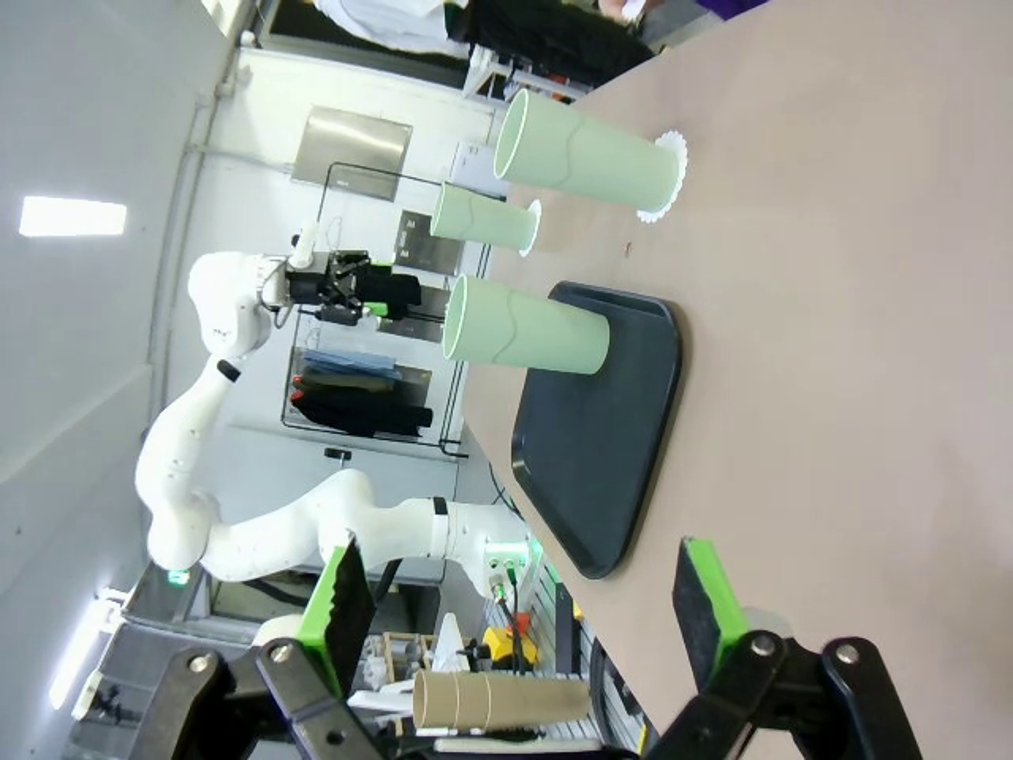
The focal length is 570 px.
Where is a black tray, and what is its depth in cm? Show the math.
Position in the image: (589, 431)
Edges: (557, 539), (626, 293)
Apparent size = √((626 − 557)² + (539 − 293)²) = 255 px
True size ≈ 26.5 cm
Distance = focal length × true size / apparent size = 570 × 26.5 / 255 = 59.2 cm
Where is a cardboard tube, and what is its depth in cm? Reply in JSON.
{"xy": [451, 700], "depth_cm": 69.4}
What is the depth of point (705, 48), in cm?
46.4
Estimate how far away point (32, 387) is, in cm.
200.6
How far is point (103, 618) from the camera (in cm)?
287.6
